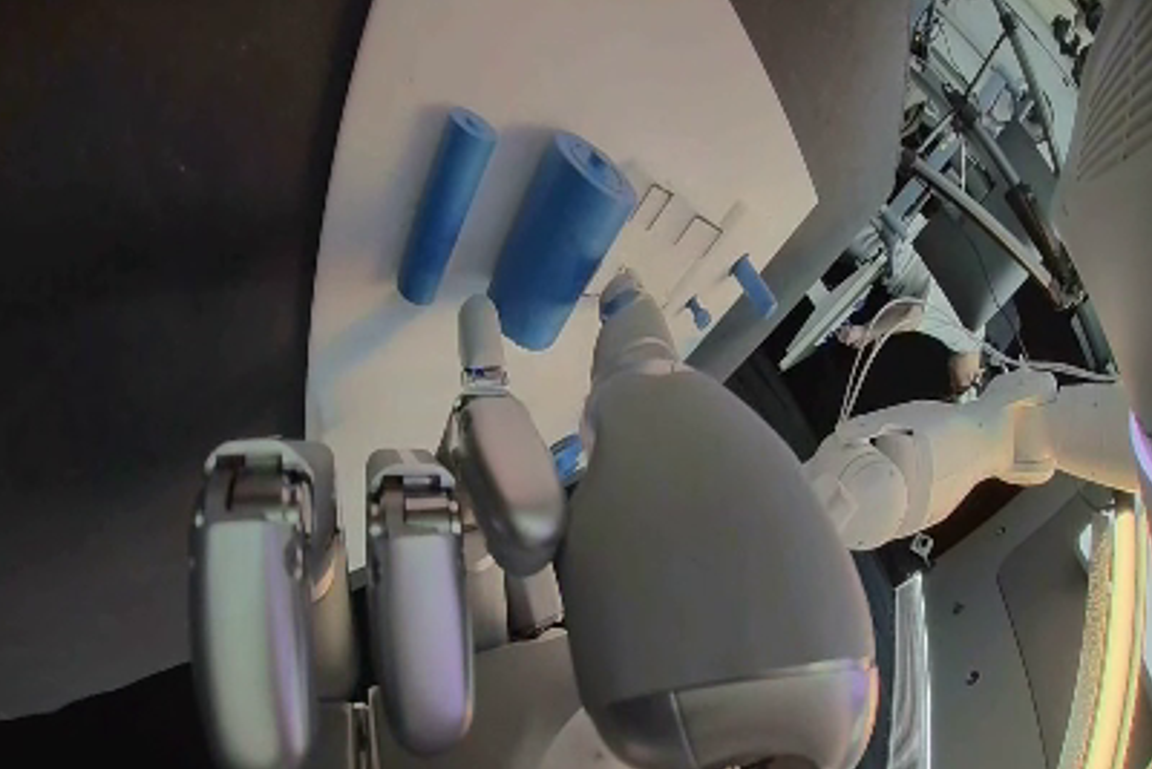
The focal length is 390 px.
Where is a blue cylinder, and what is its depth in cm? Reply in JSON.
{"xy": [462, 154], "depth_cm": 8.9}
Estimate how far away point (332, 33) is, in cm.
6.2
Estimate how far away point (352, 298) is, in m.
0.12
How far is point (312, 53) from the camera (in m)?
0.06
